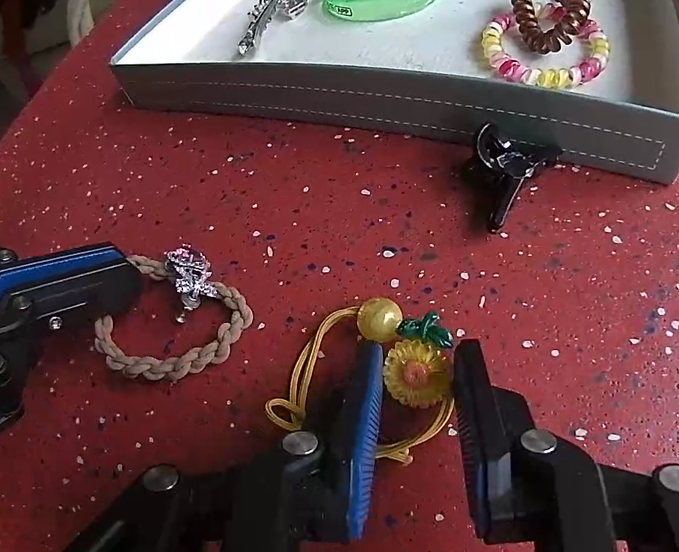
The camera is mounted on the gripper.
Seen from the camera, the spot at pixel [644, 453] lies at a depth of 11cm.
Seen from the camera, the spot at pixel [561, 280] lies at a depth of 14cm.
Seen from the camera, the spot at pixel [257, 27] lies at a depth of 24cm.
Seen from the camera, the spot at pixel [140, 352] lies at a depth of 16cm.
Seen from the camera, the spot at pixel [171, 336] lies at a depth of 16cm.
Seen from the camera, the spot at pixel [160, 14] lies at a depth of 24cm.
